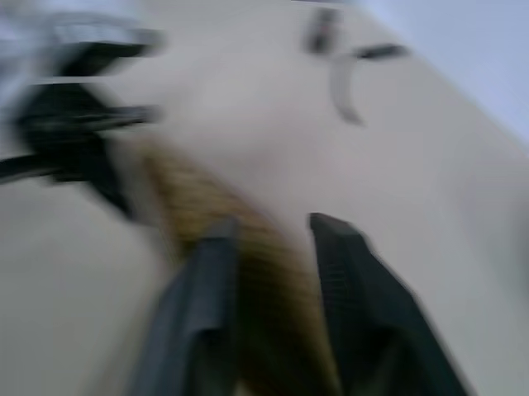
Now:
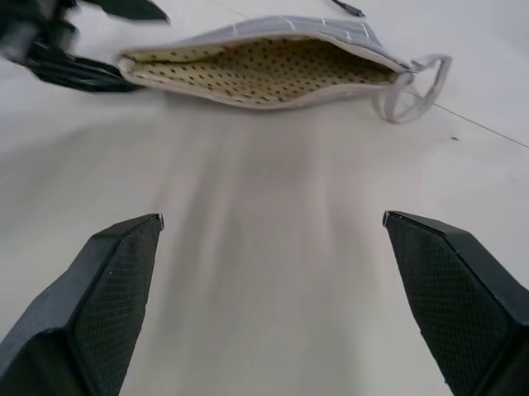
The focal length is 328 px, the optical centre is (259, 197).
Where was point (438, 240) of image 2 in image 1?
on the gripper
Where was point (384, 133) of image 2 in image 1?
hidden
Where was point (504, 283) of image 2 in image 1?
on the gripper
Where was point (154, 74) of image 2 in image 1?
moved
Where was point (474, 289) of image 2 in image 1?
on the gripper
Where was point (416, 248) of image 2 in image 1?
on the gripper
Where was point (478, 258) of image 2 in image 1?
on the gripper
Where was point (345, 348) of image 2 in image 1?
out of view
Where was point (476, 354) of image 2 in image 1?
on the gripper
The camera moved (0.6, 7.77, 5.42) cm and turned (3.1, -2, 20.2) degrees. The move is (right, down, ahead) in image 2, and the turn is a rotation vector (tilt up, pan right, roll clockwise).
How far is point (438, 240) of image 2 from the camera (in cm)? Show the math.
Match in image 1: it moves with the camera, so can't triangulate
Depth ≈ 7.6 cm
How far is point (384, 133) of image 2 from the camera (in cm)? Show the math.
Match in image 1: hidden, so can't triangulate
Depth ≈ 25.1 cm
